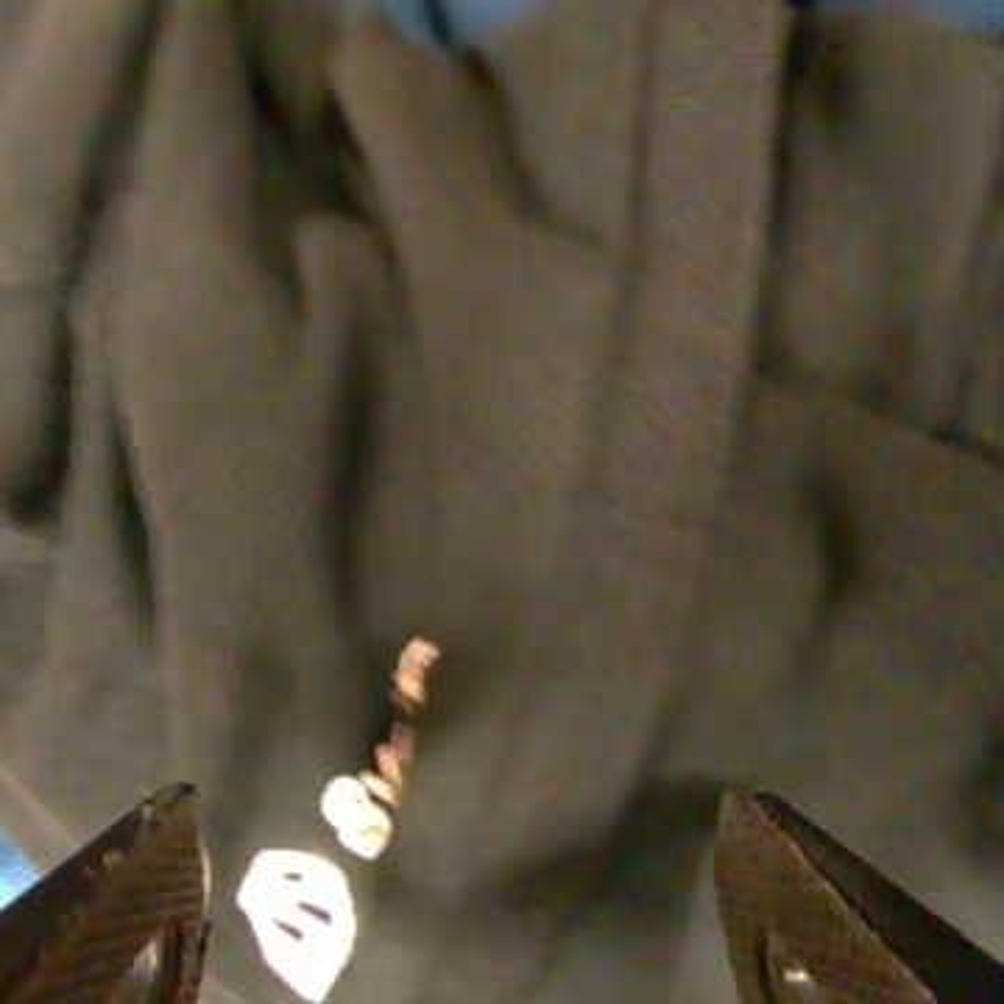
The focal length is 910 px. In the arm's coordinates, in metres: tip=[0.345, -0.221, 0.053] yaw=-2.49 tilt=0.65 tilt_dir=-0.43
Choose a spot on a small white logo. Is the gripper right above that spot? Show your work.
Small white logo: pixel (291, 921)
Where the gripper would land: (506, 815)
Error right in the image ~ -0.031 m
Error up in the image ~ -0.017 m
Image right, in the arm's axes = (cos(yaw), sin(yaw)) = (cos(-2.49), sin(-2.49)) = (-0.795, -0.606)
Image up, in the arm's axes = (-sin(yaw), cos(yaw)) = (0.606, -0.795)
Move = error right * image right + error up * image up = -0.031 * (-0.795, -0.606) + (-0.017) * (0.606, -0.795) = (0.014, 0.032) m
Target = tip + move = (0.345, -0.221) + (0.014, 0.032) = (0.359, -0.189) m
Distance to move = sqrt(0.014**2 + 0.032**2) = 0.035 m
Lined up (within 0.02 m)? 0.035 >= 0.02, so no
